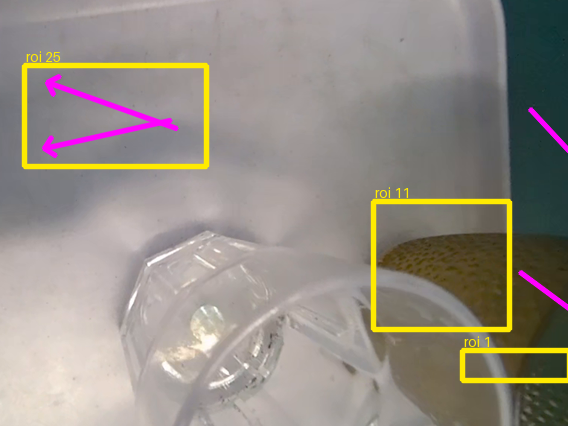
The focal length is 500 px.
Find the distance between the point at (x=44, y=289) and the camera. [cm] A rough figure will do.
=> 16 centimeters
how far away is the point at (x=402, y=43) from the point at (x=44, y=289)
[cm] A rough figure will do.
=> 16 centimeters
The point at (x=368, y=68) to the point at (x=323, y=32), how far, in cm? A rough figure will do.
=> 2 centimeters
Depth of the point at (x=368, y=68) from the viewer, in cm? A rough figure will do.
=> 21 centimeters
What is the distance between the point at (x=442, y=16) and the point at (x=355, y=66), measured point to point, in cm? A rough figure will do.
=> 4 centimeters
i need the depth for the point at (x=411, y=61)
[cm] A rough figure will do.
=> 22 centimeters
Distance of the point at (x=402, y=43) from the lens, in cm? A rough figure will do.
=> 22 centimeters
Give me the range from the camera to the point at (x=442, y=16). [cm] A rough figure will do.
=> 22 centimeters
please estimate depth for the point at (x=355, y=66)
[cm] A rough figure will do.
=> 21 centimeters
